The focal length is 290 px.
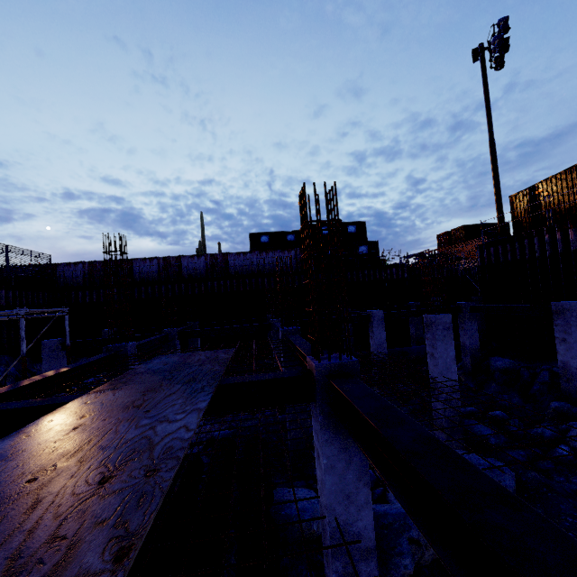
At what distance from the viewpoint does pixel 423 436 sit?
6.59 ft

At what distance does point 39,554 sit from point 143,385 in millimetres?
2810

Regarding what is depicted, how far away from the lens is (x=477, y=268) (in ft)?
99.1

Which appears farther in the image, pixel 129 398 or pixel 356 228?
pixel 356 228

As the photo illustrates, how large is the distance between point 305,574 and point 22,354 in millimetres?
7000

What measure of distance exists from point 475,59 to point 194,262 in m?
22.5

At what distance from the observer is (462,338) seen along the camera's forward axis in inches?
599

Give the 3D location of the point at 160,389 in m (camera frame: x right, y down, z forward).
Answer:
(-1.60, 1.26, 3.59)

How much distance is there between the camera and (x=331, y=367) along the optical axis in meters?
3.83

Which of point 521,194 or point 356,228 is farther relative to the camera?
point 356,228

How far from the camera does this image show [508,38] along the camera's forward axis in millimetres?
16062

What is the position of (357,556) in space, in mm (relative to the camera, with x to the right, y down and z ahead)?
(895, 3481, 3744)

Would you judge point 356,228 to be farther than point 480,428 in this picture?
Yes

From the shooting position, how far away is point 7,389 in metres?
4.52

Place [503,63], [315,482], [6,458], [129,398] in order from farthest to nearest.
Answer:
[503,63]
[315,482]
[129,398]
[6,458]

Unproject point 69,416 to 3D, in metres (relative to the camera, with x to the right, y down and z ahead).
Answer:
(-2.20, 1.29, 2.91)

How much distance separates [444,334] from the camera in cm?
937

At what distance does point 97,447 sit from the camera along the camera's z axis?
216cm

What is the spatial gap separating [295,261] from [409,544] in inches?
810

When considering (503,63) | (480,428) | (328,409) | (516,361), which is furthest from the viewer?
(503,63)

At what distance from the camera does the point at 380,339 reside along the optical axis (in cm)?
1430

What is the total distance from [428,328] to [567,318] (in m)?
5.01

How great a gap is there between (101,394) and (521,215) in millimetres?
20319
